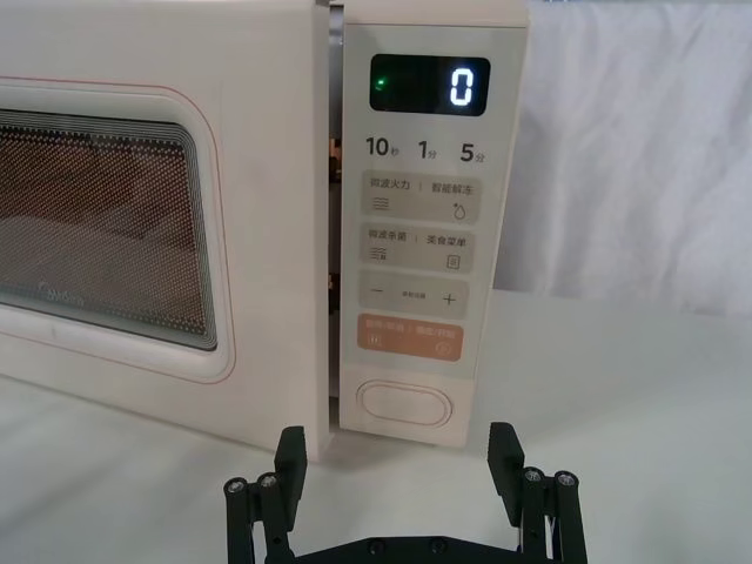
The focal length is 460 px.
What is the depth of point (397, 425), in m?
0.29
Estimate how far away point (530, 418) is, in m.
0.34
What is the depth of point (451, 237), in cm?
23.4
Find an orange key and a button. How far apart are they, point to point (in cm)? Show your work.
Orange key: at (410, 338), depth ≈ 26.2 cm
Button: at (405, 407), depth ≈ 28.2 cm
Difference in the image plane ≈ 4.4 cm
Depth difference = 28.2 - 26.2 = 2.0 cm
Straight-line distance = √(difference in the image plane² + depth difference²) = √(4.4² + 2.0²) = 4.8 cm
